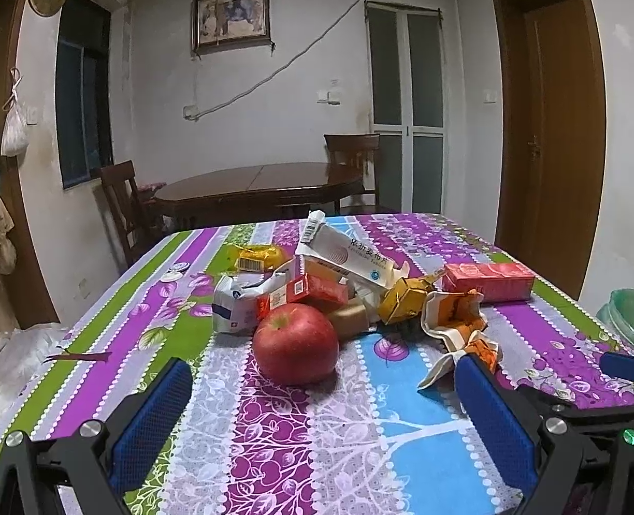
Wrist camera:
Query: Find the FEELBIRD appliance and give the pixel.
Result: This image doesn't seem to have a FEELBIRD appliance in it.
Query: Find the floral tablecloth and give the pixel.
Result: column 322, row 474
